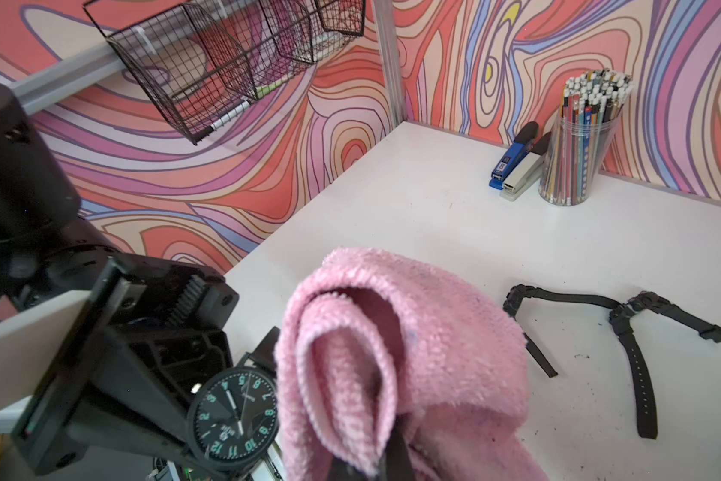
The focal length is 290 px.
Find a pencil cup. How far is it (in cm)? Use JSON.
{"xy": [578, 145], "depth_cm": 45.5}
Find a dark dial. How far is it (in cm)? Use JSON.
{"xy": [235, 413], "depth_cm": 13.6}
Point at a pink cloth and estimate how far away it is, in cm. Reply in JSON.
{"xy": [396, 342], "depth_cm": 8.5}
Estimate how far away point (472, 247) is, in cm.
53.3
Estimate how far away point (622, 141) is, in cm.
54.0
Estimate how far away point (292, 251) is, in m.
0.637
